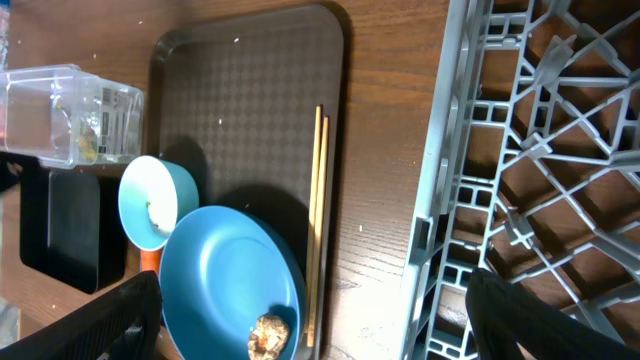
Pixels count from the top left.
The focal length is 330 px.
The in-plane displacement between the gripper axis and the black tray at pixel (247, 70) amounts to 8.5 cm to the left and 2.8 cm up.
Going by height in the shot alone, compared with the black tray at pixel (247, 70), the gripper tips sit lower.
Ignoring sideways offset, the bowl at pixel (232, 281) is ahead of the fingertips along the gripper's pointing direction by 23.5 cm.
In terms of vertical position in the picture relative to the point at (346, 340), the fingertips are further up.
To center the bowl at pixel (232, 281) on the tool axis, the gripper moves 10.5 cm to the left and 20.8 cm down.
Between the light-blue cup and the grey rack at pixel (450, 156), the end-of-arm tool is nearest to the grey rack.
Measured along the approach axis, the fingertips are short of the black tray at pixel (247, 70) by 33.1 cm.
